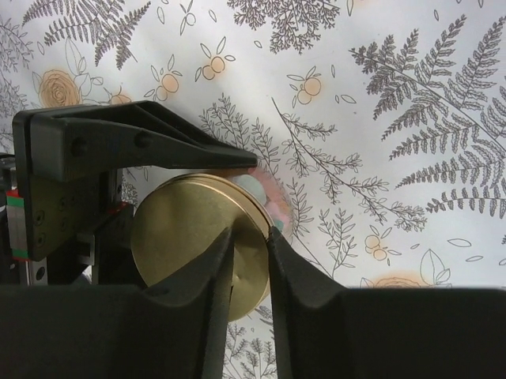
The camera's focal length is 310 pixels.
Question: how far sideways is the gold lid from the tool tip
Give it in cm. A rough figure will do. Just the number. Use signs: + is right.
Answer: -3

Question: Is the gold lid still farther away than 2.5 centimeters along the line the tool tip is pointing? Yes or no?
Answer: No.

